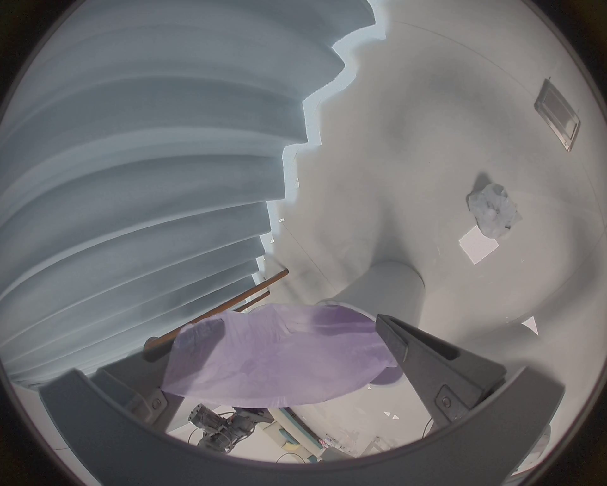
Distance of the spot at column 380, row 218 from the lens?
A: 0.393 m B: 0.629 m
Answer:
A
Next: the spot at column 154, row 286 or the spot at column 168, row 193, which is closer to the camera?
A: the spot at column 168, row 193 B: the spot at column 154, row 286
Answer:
A
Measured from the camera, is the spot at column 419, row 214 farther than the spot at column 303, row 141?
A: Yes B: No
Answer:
B
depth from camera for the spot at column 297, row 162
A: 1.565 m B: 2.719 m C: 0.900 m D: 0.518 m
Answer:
D
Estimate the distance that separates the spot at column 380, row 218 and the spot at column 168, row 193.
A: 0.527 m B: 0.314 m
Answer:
A
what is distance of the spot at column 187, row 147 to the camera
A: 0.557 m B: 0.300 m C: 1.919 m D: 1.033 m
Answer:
B
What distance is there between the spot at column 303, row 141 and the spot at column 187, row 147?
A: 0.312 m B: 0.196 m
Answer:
A
